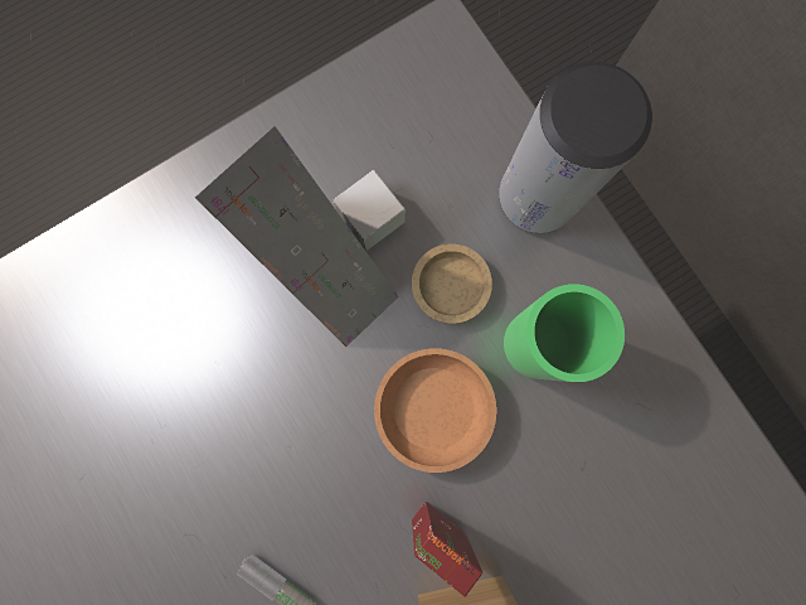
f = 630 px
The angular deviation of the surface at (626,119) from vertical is 90 degrees.
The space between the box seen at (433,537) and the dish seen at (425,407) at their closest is 20 mm.
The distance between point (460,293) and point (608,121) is 155 mm.
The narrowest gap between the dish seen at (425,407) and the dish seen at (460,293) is 18 mm.
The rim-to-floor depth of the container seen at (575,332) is 87 mm.
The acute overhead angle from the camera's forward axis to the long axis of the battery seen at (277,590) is 56 degrees.
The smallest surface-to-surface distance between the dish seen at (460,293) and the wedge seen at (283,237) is 11 mm.
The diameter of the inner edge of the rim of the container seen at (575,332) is 43 mm.
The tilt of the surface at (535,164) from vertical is 0 degrees.
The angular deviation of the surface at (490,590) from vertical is 0 degrees.
